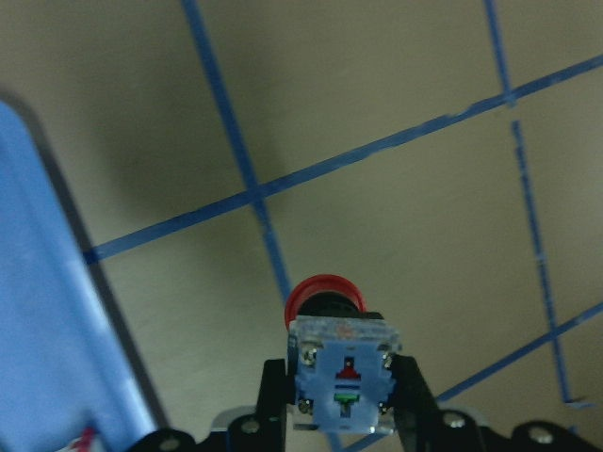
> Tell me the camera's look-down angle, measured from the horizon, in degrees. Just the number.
72
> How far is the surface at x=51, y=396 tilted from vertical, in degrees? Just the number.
86
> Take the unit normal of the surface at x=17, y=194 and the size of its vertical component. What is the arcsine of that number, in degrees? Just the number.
57
